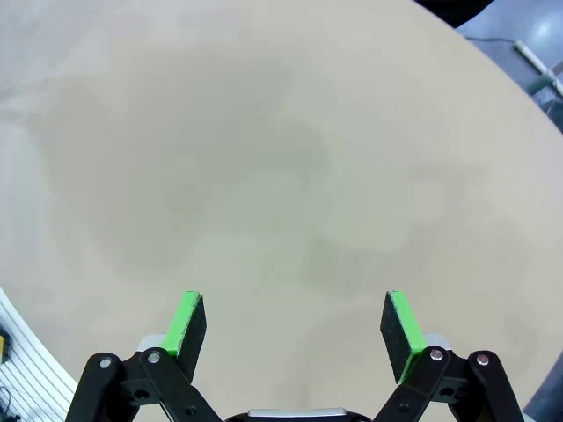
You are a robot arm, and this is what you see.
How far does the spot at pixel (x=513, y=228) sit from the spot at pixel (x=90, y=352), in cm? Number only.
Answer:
47.5
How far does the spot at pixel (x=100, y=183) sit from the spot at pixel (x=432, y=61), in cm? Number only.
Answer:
37.9
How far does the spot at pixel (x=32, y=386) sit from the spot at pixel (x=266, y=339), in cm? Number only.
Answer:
33.6
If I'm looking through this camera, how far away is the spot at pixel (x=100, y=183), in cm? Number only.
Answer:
29.5
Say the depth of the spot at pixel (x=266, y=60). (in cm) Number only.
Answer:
29.9
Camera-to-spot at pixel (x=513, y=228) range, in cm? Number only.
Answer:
27.8
